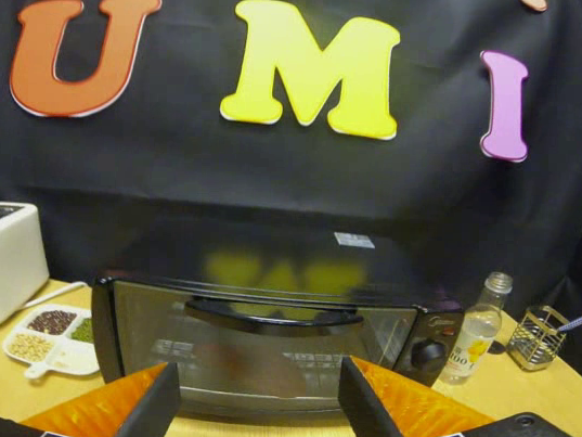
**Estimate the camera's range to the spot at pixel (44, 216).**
50.4 centimeters

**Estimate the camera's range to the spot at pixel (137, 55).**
49.4 centimeters

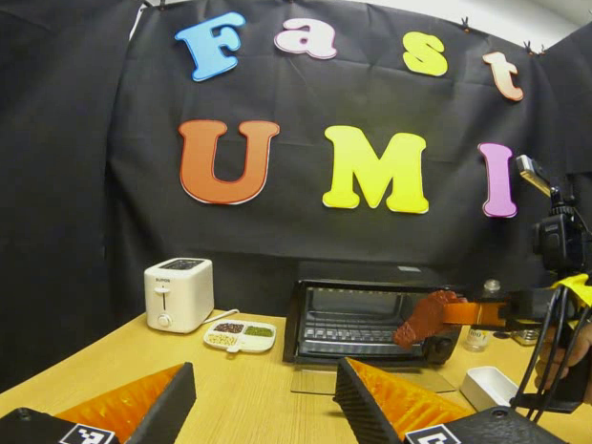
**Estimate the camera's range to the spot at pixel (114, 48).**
64.5 centimeters

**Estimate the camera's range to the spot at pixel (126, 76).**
74.3 centimeters

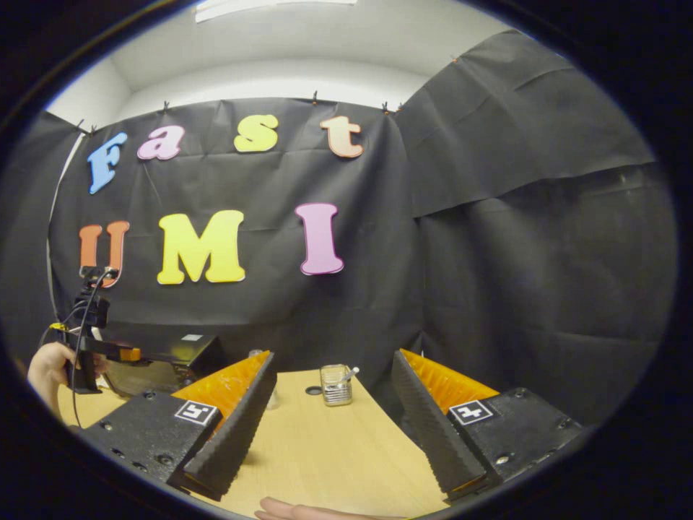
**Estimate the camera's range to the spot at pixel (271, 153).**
88.9 centimeters

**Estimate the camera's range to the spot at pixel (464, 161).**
66.9 centimeters

